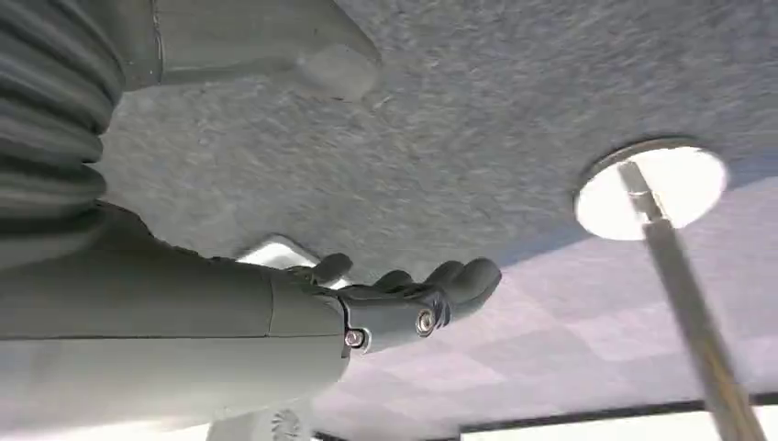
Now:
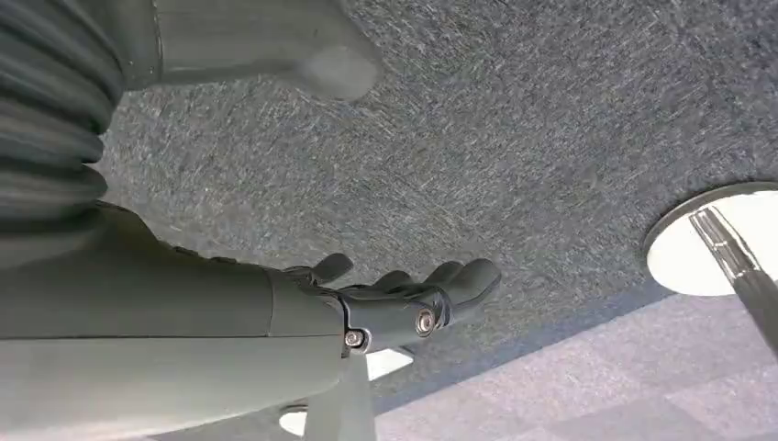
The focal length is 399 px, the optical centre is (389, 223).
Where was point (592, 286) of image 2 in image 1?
[524, 223]
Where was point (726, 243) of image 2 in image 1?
[643, 193]
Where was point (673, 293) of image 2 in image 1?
[593, 235]
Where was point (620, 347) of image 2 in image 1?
[539, 282]
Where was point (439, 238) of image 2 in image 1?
[386, 163]
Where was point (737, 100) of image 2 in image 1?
[687, 55]
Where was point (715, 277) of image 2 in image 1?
[629, 223]
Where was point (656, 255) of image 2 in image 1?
[583, 200]
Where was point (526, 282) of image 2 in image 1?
[464, 215]
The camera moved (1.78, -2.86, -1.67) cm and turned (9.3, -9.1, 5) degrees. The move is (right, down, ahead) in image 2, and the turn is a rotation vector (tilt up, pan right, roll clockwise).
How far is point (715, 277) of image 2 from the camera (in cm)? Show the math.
Same point in image 1: (629, 223)
Lens distortion: small
Corrected for the turn = (629, 223) rotated by (-9.3, 9.1, -5) degrees = (730, 265)
Shift in x = 730 − 715 = 15 px
Pixels from centre = 730 − 389 = 341 px
Depth = (focal length × move right − pixels from centre × move ahead) ÷ shift = (399 × 1.78 − 341 × (-1.67)) ÷ 15 = (710.22 − (-569.47)) ÷ 15 = 1279.69 ÷ 15 = 85.3 cm
